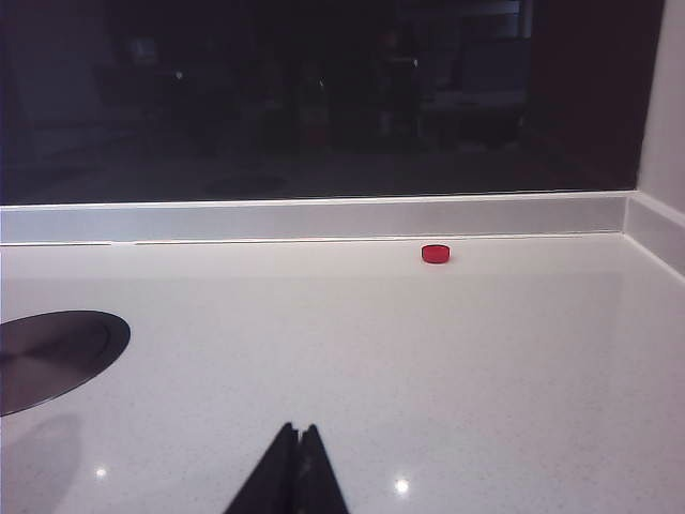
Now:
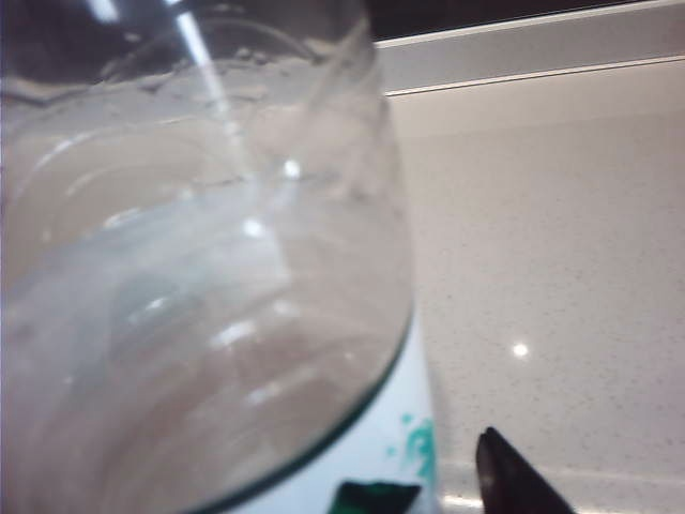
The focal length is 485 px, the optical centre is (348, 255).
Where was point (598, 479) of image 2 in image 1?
out of view
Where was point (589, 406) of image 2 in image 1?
[175, 474]
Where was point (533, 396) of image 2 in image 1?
[144, 468]
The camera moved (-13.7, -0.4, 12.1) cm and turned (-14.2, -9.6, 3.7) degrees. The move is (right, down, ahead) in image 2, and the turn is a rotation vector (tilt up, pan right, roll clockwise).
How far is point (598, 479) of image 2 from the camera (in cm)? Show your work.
In image 1: out of view, so can't triangulate
Depth by eye ≈ 16.8 cm
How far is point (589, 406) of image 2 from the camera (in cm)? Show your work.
In image 1: (175, 474)
Lens distortion: small
Without the rotation = (175, 474) rotated by (14.2, 9.6, -3.7) degrees = (281, 342)
Parallax in x = 281 - 589 = -308 px
Pixels from centre = 281 - 348 = -67 px
Depth = (focal length × move right - pixels from centre × move ahead) / parallax = (485 × (-13.7) - (-67) × 12.1) / (-308) = (-6644.5 - (-810.7)) / (-308) = -5833.8 / (-308) = 18.9 cm
